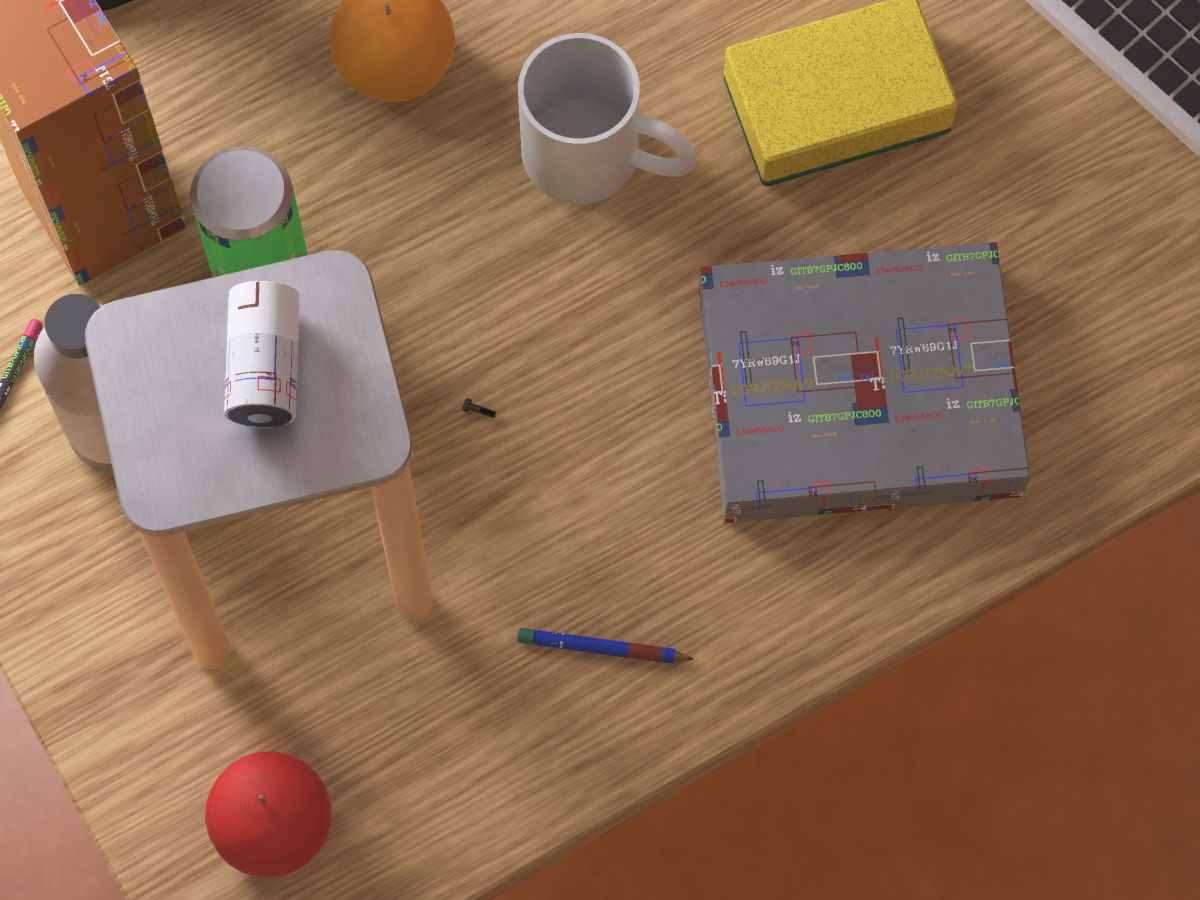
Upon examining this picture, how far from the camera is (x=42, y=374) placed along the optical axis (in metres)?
1.67

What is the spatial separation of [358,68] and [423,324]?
0.478 ft

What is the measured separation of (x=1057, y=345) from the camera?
1789mm

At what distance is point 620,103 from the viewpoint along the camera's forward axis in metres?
1.81

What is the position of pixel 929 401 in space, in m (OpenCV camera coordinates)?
(0.177, -0.026, 1.742)

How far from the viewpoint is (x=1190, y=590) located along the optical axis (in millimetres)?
2722

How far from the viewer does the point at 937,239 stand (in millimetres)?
1810

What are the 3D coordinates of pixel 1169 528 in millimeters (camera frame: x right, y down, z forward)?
(481, 66, 2739)

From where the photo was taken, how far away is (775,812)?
104.72 inches

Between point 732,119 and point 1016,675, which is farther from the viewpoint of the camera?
point 1016,675

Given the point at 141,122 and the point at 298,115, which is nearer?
the point at 141,122

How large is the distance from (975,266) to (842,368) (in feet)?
0.31

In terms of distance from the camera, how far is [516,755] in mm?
1714

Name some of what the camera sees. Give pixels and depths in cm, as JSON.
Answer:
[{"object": "sponge", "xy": [839, 90], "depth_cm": 179.9}]

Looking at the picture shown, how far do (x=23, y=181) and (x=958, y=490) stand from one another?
532 mm

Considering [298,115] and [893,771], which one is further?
[893,771]

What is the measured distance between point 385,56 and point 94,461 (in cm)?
27.3

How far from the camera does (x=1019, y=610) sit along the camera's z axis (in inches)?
106.93
